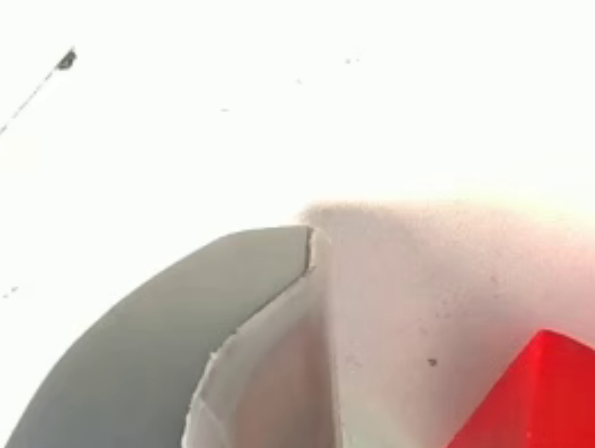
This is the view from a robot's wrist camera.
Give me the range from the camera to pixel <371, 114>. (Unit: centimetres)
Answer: The camera is 13.7 centimetres from pixel <371, 114>.
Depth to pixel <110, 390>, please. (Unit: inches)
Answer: 3.4 inches, roughly.
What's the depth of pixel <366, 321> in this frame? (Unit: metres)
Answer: Looks like 0.154 metres.
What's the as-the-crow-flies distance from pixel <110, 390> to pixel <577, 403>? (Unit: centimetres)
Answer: It's about 7.6 centimetres.
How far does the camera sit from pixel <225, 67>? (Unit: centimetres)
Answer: Somewhere near 14.1 centimetres.
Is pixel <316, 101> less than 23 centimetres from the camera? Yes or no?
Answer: yes
